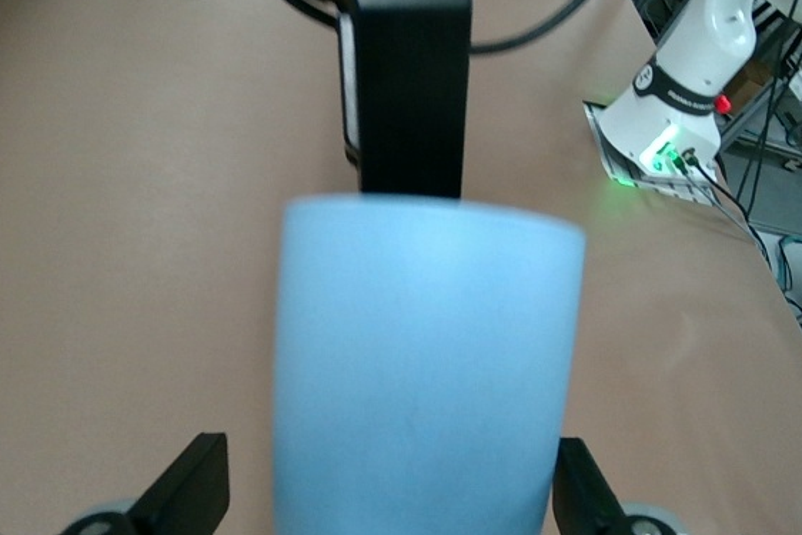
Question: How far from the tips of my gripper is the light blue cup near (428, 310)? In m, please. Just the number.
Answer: 0.068

